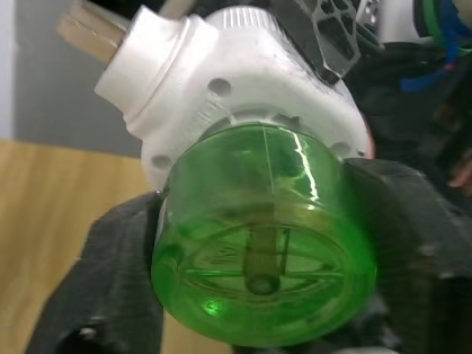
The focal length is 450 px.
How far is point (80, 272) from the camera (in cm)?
7.2
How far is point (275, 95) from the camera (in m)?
0.108
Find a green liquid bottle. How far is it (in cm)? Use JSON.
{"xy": [264, 262], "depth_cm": 8.6}
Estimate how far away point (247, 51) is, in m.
0.109
